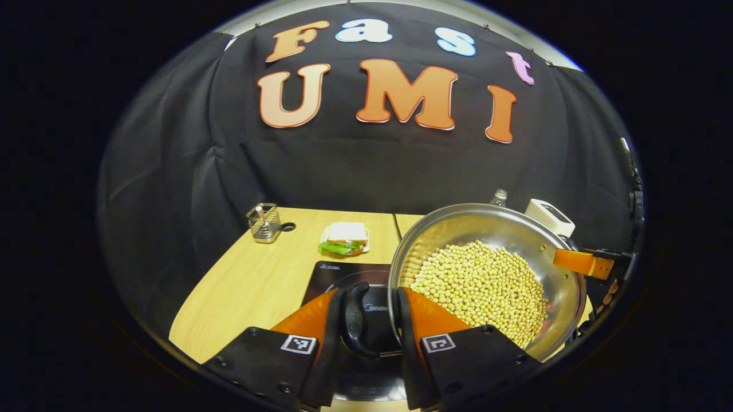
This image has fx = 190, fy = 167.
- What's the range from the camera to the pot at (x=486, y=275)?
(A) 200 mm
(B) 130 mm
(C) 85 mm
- A
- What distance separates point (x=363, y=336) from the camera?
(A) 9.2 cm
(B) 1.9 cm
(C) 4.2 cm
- A
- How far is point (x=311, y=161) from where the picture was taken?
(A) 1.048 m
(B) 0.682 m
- B
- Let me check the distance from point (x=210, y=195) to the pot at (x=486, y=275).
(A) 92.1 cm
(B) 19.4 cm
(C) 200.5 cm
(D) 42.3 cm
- A
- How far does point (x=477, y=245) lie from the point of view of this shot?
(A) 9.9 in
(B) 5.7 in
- A
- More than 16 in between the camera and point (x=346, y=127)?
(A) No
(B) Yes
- B
